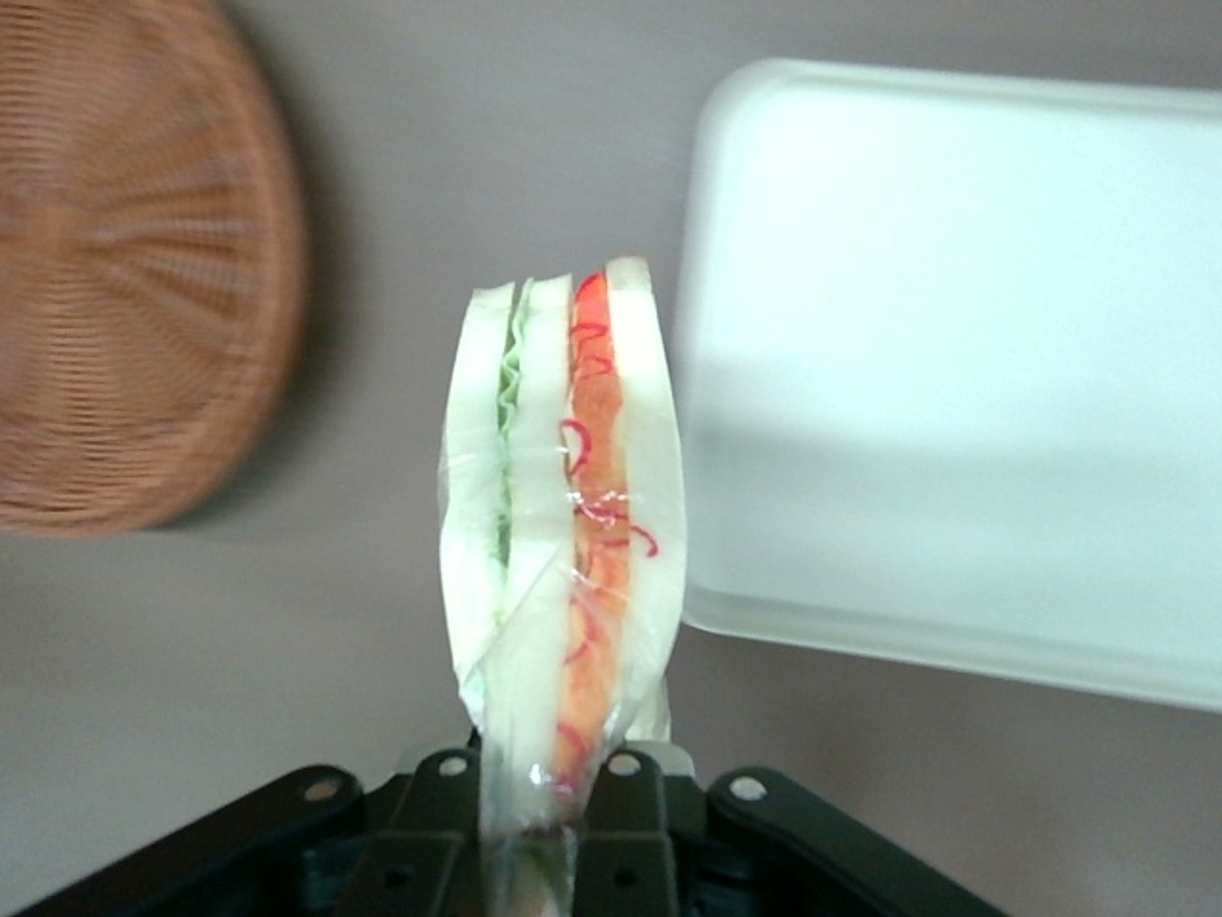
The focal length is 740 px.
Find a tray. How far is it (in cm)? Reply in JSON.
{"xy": [963, 363], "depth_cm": 33.7}
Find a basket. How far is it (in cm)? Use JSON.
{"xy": [136, 266], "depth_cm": 36.4}
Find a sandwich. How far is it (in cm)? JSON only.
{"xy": [560, 514], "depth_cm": 14.6}
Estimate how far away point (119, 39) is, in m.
0.34
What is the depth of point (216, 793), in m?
0.46
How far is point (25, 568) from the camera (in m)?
0.44
